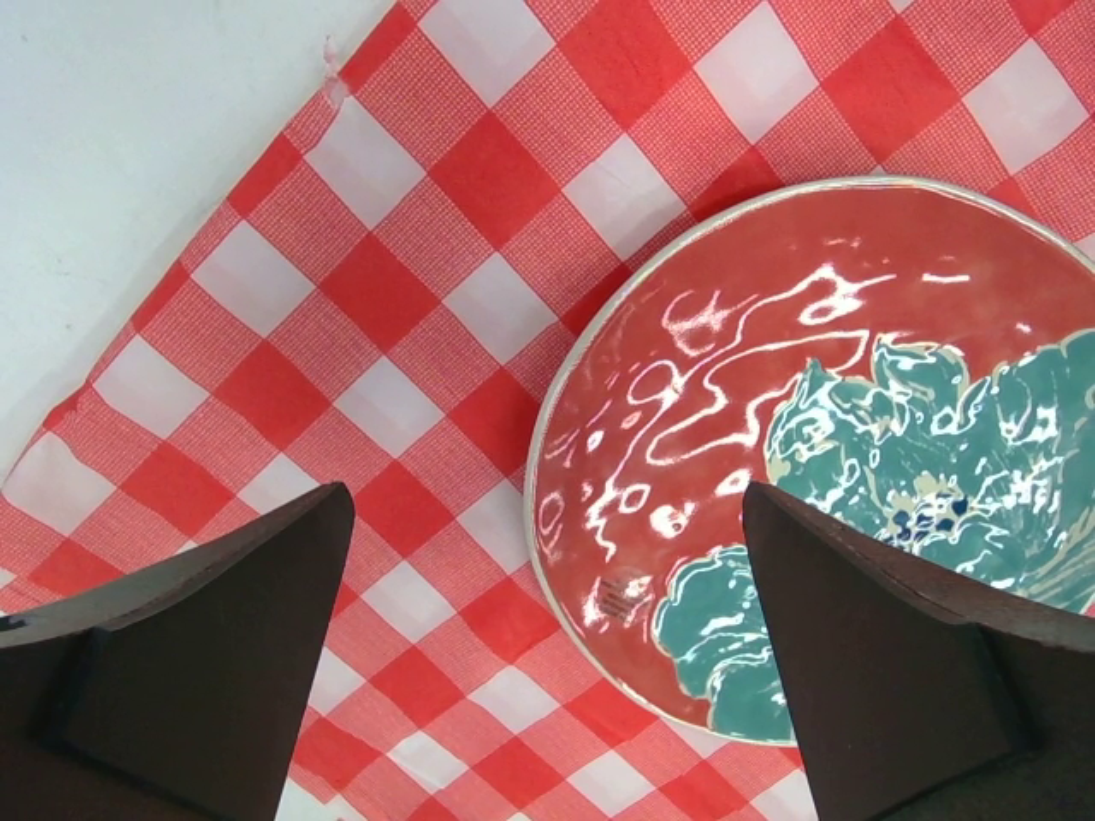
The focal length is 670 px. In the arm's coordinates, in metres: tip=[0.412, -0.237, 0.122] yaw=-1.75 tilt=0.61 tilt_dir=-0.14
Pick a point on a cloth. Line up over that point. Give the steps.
Cloth: at (366, 324)
Where the gripper would land: (553, 407)
Error right in the picture ≈ -0.067 m
Error up in the picture ≈ 0.026 m
Picture right, in the arm's axes = (cos(yaw), sin(yaw)) = (cos(-1.75), sin(-1.75)) = (-0.178, -0.984)
Picture up, in the arm's axes = (-sin(yaw), cos(yaw)) = (0.984, -0.178)
Move = error right × picture right + error up × picture up = -0.067 × (-0.178, -0.984) + 0.026 × (0.984, -0.178) = (0.038, 0.061) m
New position = tip + move = (0.412, -0.237) + (0.038, 0.061) = (0.450, -0.176) m
Length of the move = √(0.038² + 0.061²) = 0.072 m
Lined up before the move (within 0.02 m)? 0.072 ≥ 0.02, so no
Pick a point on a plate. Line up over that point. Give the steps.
Plate: at (868, 346)
Where the gripper would land: (553, 407)
Error right in the picture ≈ 0.109 m
Error up in the picture ≈ 0.019 m
Picture right, in the arm's axes = (cos(yaw), sin(yaw)) = (cos(-1.75), sin(-1.75)) = (-0.178, -0.984)
Picture up, in the arm's axes = (-sin(yaw), cos(yaw)) = (0.984, -0.178)
Move = error right × picture right + error up × picture up = 0.109 × (-0.178, -0.984) + 0.019 × (0.984, -0.178) = (-0.001, -0.111) m
New position = tip + move = (0.412, -0.237) + (-0.001, -0.111) = (0.411, -0.348) m
Length of the move = √((-0.001)² + (-0.111)²) = 0.111 m
Lined up before the move (within 0.02 m)? 0.111 ≥ 0.02, so no
